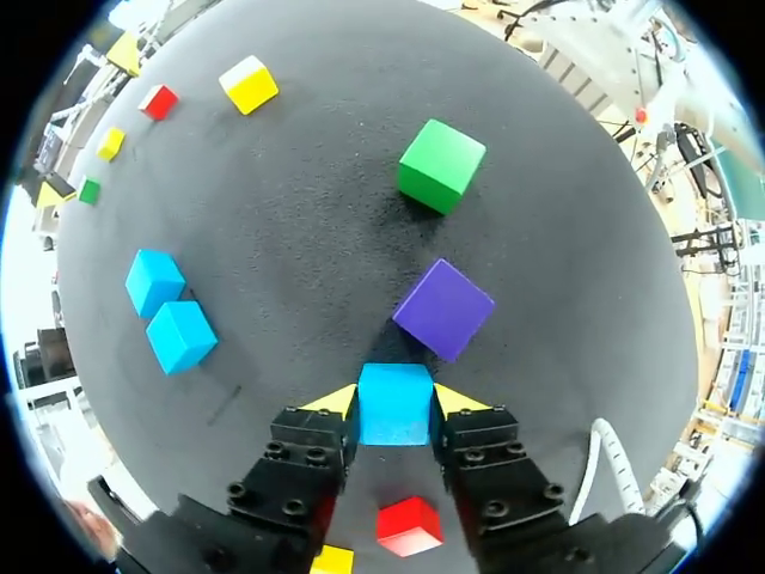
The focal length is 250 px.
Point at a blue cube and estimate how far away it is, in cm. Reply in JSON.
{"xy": [393, 403], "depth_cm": 9.5}
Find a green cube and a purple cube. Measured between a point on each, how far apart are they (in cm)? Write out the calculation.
Green cube: pixel (441, 164), depth ≈ 9.5 cm
Purple cube: pixel (444, 311), depth ≈ 9.4 cm
Gap in the image plane ≈ 6.1 cm
Depth gap = 9.5 - 9.4 = 0.1 cm
Total distance = √(gap in the image plane² + depth gap²) = √(6.1² + 0.1²) = 6.1 cm
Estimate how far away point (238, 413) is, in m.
0.121
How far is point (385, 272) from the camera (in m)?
0.124
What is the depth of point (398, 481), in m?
0.122
